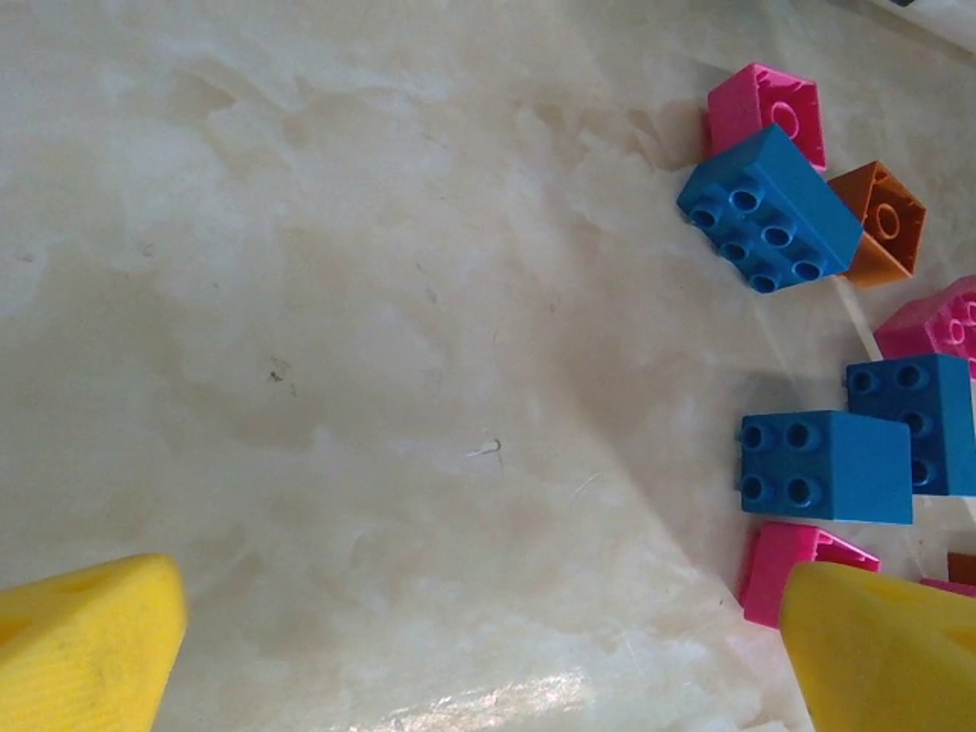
The left/right displacement of the blue lego at [770, 217] relative to the tool tip is 0.088 m to the right.
The hand-frame displacement from the fingertips to the pink brick at [757, 98] is 0.087 m to the right, 0.067 m up and 0.139 m forward.
Only counting the approach direction, the blue lego at [770, 217] is forward of the fingertip plane by 0.116 m.
The magenta brick at [937, 324] lies roughly 0.222 m from the fingertips.
The end-effector-frame vertical offset from the gripper line to the blue lego at [770, 217] comes out to 0.034 m up.
Measured along the approach axis, the fingertips are short of the blue brick at [839, 465] by 0.073 m.
